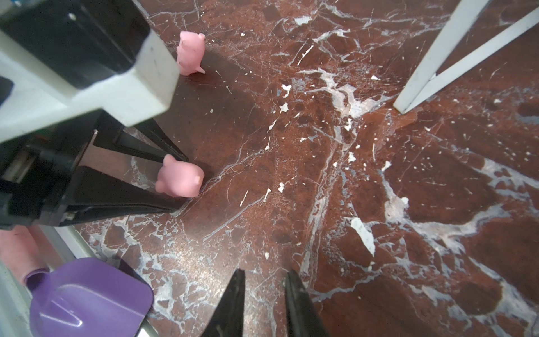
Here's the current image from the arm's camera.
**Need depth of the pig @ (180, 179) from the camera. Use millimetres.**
It's about 168 mm away.

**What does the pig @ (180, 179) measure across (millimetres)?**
Somewhere near 40 mm.

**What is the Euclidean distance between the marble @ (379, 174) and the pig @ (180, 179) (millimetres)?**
I'd say 173 mm.

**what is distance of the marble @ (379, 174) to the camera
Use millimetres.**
Depth: 162 mm.

